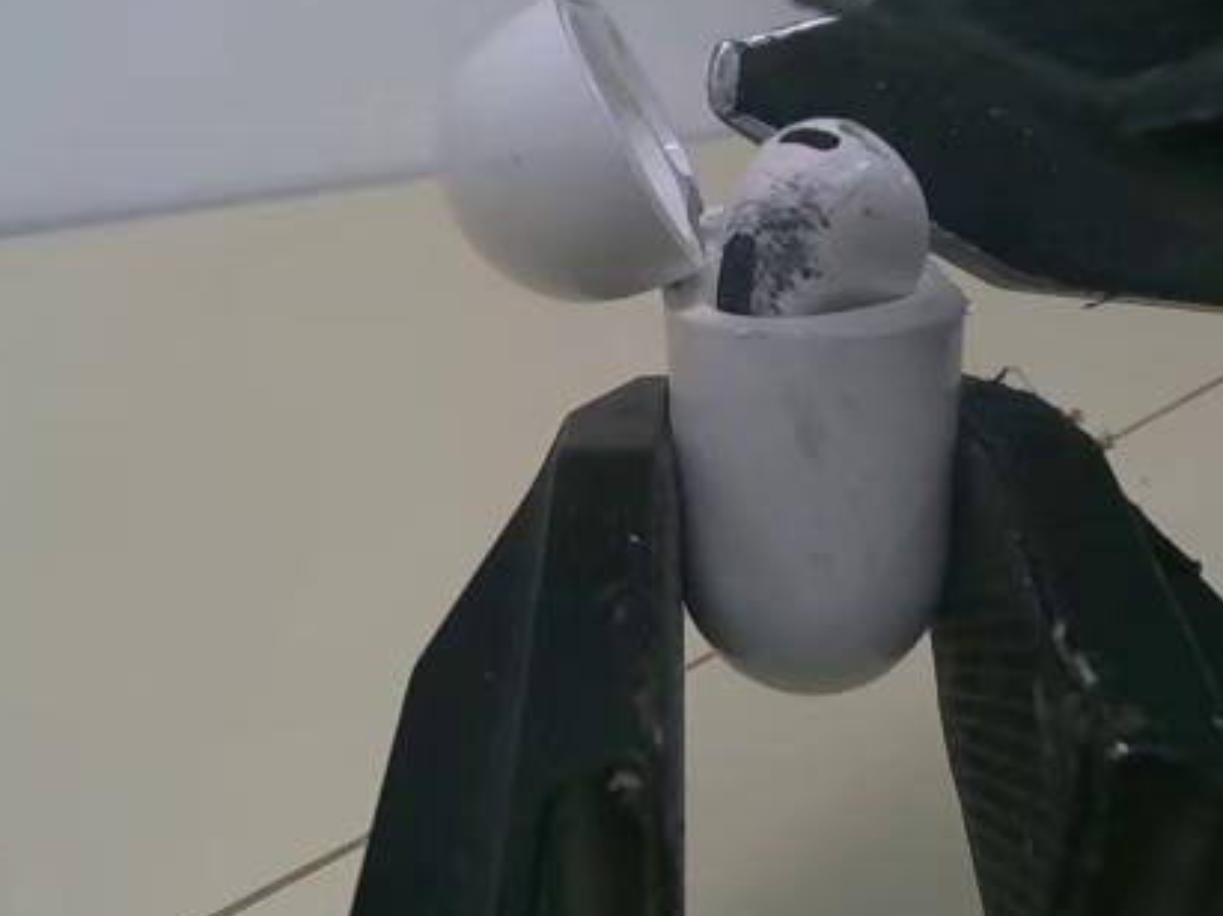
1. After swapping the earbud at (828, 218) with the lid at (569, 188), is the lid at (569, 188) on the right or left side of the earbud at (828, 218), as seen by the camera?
right
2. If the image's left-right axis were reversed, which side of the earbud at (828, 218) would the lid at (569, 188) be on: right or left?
right
